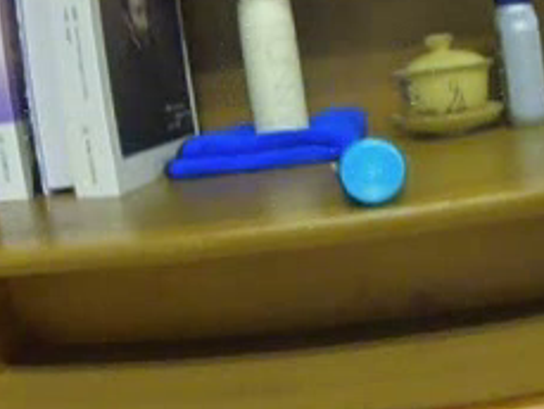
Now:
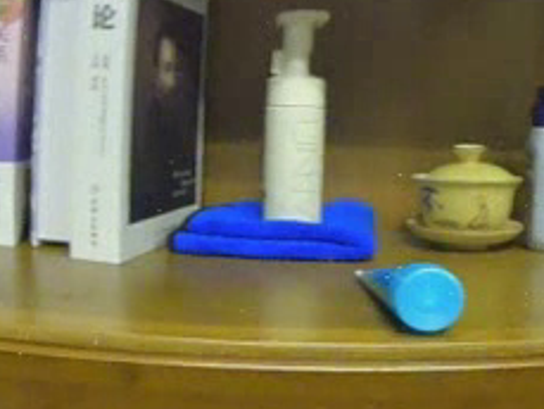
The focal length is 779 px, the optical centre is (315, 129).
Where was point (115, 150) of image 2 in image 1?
[97, 93]
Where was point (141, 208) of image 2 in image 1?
[134, 141]
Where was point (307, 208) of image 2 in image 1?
[294, 117]
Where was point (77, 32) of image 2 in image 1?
out of view
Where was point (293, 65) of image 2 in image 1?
out of view
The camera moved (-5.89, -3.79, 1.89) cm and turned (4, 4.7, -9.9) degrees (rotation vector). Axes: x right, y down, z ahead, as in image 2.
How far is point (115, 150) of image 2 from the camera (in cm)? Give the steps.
Same point in image 1: (97, 93)
Lens distortion: too large to triangulate
Depth: about 49.0 cm
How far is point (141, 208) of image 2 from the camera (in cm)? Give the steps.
Same point in image 1: (134, 141)
Lens distortion: too large to triangulate
Depth: about 51.5 cm
